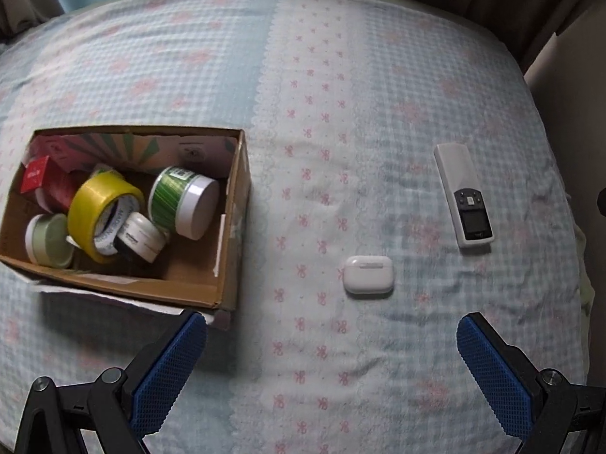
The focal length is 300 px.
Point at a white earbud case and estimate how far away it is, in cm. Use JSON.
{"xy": [368, 276], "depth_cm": 33.3}
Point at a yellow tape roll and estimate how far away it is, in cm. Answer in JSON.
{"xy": [100, 208], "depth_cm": 22.5}
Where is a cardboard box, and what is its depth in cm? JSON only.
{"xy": [232, 242], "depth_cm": 24.9}
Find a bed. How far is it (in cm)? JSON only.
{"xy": [333, 53], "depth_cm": 44.8}
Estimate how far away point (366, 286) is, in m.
0.33
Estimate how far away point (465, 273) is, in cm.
36.9
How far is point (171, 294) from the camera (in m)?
0.22
